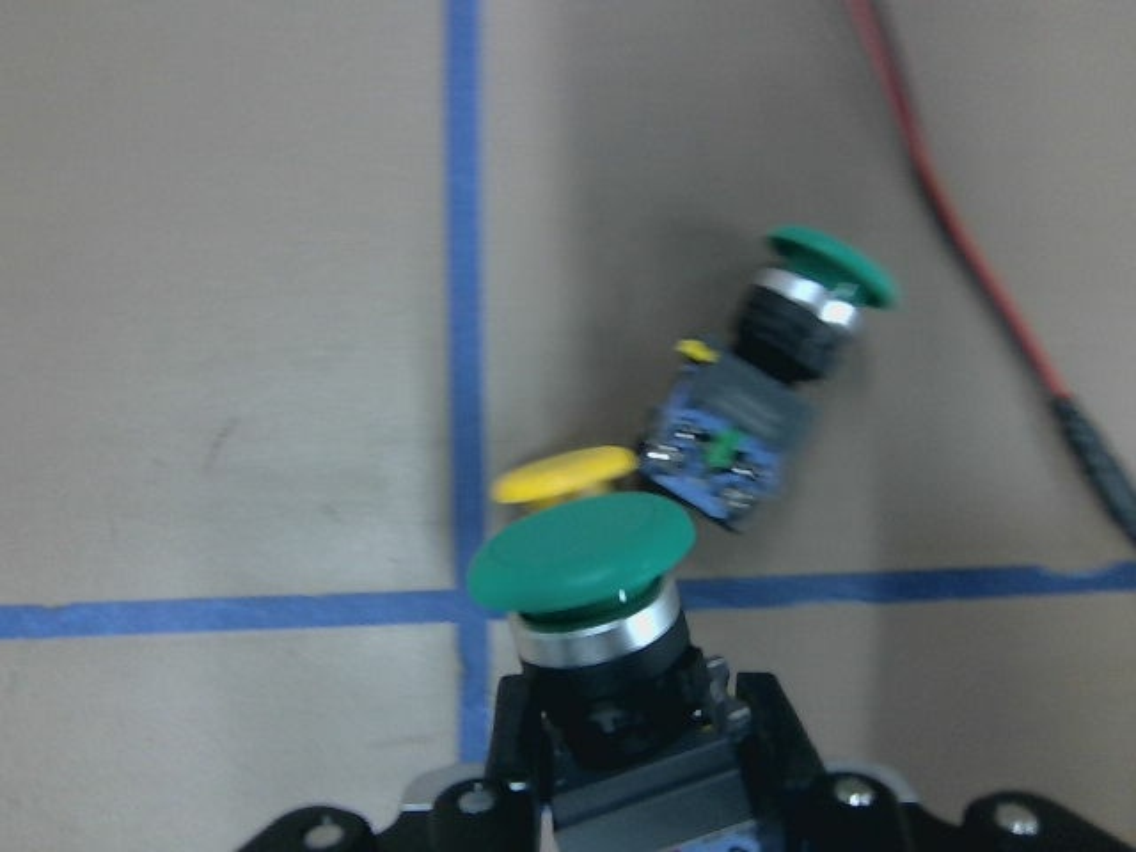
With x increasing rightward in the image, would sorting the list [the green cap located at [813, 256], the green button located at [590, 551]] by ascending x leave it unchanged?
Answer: no
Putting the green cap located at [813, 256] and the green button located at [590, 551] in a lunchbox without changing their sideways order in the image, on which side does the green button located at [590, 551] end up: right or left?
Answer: left
